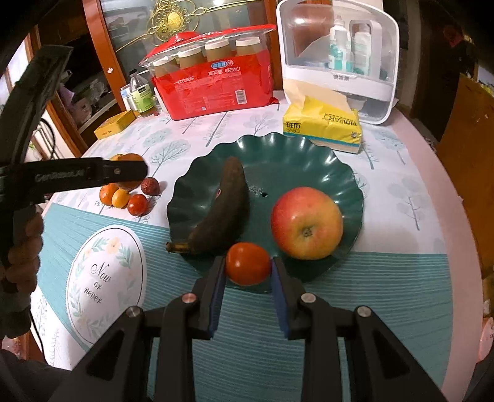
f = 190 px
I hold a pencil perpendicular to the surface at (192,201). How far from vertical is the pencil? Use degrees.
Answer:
25
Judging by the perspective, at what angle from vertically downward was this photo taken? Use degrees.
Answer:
40
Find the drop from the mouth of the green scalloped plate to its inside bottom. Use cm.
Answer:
2.0
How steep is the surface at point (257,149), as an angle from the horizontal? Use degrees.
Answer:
27
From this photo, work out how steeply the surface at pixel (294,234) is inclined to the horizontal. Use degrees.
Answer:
42
